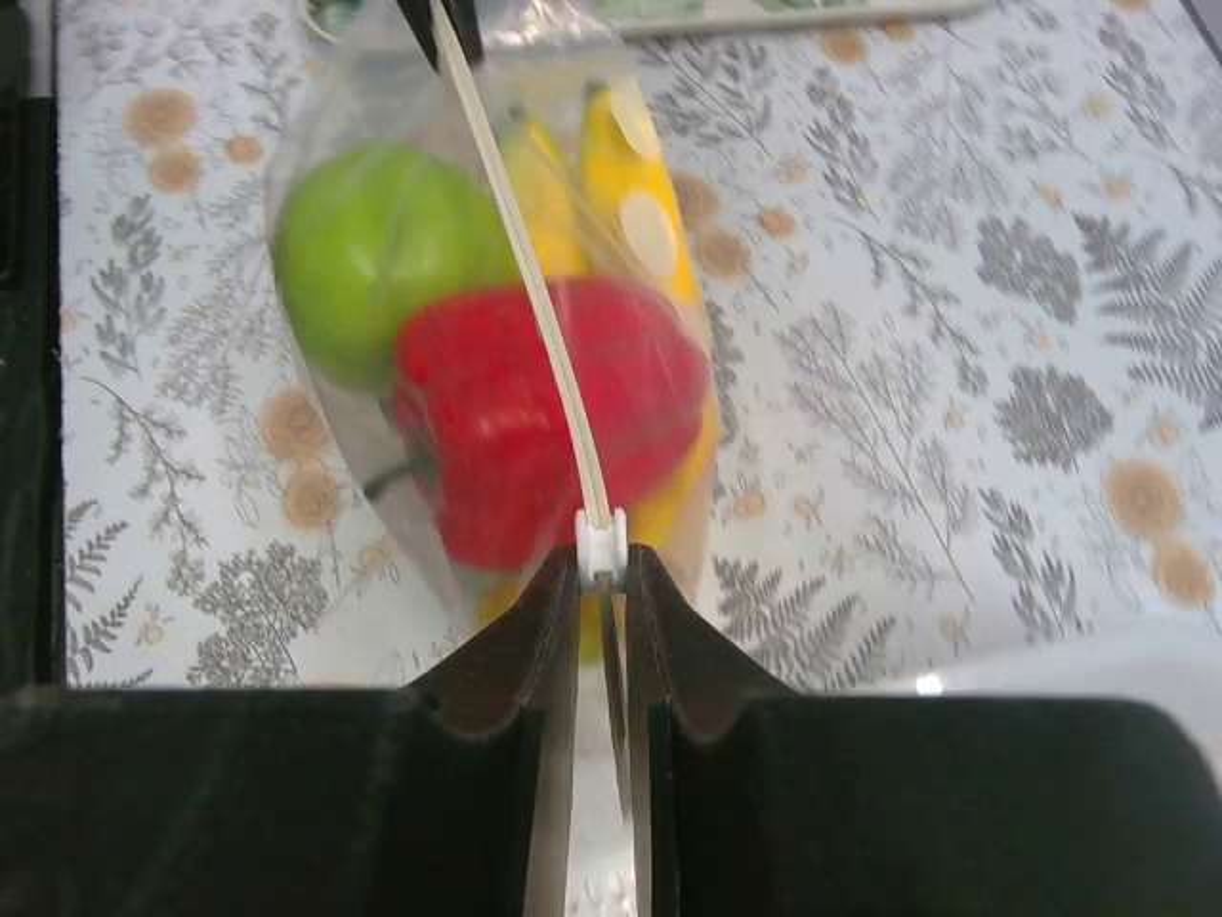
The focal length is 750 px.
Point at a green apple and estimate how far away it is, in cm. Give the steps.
Pixel: (388, 230)
Edge pixels: (294, 328), (469, 177)
Size in the image = √((469 - 294)² + (328 - 177)²) = 231 px
Physical size ≈ 7.1 cm
Depth = focal length · physical size / size in the image = 750 · 7.1 / 231 = 23.1 cm
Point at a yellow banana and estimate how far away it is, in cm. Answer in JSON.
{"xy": [537, 167], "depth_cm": 23.2}
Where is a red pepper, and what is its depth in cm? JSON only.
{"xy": [478, 396], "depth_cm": 19.2}
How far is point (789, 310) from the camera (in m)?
0.403
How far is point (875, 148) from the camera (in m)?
0.440
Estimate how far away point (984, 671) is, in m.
0.344
